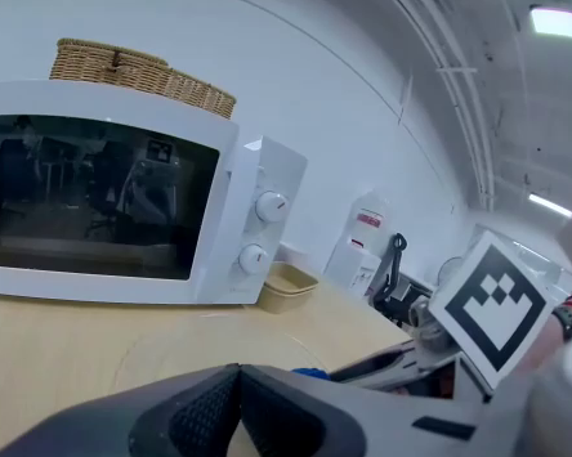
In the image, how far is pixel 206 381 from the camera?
0.066m

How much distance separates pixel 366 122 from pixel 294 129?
74.6cm

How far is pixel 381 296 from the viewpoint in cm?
216.1

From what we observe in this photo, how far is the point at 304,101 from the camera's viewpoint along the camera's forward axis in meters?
1.251

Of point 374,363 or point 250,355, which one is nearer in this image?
point 374,363

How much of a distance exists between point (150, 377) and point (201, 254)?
15.3 centimetres

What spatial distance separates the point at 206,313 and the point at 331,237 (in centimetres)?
150.6

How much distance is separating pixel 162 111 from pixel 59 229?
0.165 meters

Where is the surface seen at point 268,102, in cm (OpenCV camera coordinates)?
(-7.3, -76.7, 112.5)

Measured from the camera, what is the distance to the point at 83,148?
123mm

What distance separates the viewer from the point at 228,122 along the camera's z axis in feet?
0.670

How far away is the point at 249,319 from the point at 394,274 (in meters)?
2.434

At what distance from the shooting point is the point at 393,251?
229.0 centimetres

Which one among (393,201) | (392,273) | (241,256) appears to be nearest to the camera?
(241,256)

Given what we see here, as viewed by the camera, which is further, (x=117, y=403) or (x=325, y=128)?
(x=325, y=128)

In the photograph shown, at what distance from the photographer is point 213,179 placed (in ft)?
0.701

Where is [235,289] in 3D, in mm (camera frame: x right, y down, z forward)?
(-74, 90, 274)

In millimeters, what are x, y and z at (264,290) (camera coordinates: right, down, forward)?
(-34, 106, 325)

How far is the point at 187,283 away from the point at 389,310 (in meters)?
2.467

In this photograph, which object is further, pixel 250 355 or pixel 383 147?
pixel 383 147

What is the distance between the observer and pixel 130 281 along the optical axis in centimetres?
17.8

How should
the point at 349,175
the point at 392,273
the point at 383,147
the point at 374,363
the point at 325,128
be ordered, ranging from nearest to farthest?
the point at 374,363, the point at 325,128, the point at 349,175, the point at 383,147, the point at 392,273

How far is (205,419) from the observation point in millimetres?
53
